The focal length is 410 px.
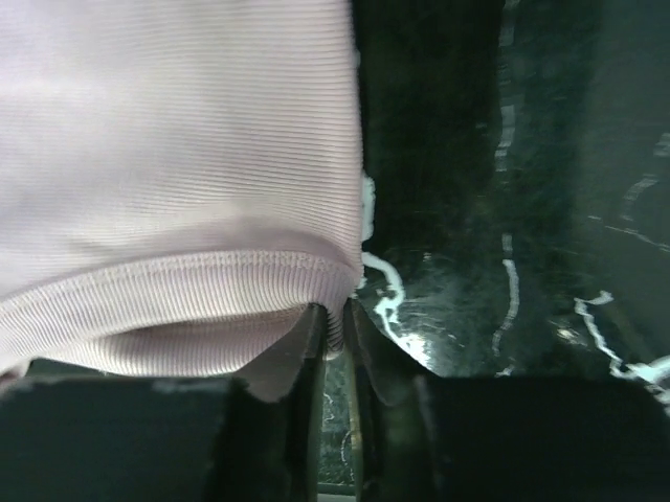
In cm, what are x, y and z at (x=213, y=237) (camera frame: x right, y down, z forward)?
(-4.4, -0.6, 14.2)

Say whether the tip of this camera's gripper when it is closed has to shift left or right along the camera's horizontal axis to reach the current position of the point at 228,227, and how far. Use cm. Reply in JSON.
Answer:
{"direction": "left", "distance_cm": 3.6}

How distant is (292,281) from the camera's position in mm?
139

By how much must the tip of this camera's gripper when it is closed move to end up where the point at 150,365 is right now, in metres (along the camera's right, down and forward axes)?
(-0.068, 0.021, 0.001)

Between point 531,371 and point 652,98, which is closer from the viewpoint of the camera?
point 652,98

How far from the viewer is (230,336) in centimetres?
14.8

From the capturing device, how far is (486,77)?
0.116 m

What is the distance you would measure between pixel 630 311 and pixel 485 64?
4.05 inches

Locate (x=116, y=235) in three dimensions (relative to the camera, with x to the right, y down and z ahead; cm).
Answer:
(-7.8, -0.7, 14.3)

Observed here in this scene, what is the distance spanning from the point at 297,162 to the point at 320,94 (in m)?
0.021

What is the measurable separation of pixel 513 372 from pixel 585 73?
113 millimetres

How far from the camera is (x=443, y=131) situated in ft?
0.408

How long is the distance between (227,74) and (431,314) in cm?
10.9

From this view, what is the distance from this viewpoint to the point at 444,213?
0.450 ft

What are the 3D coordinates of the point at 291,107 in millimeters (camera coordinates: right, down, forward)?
(-14, -44, 121)

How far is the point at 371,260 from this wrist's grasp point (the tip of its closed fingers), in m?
0.022

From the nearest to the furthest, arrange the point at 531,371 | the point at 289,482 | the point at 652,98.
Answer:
the point at 289,482 → the point at 652,98 → the point at 531,371

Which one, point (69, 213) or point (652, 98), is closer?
point (652, 98)

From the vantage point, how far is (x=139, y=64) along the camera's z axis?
0.122m

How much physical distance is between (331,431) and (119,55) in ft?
0.577

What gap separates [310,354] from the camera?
0.313 ft

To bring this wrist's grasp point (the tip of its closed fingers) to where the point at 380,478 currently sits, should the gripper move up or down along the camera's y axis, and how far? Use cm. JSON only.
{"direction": "down", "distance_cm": 1.7}

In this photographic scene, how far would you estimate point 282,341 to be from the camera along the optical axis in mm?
102

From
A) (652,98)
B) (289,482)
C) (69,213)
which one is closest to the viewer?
(289,482)

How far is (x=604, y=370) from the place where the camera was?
0.161 metres

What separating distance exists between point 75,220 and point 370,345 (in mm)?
114
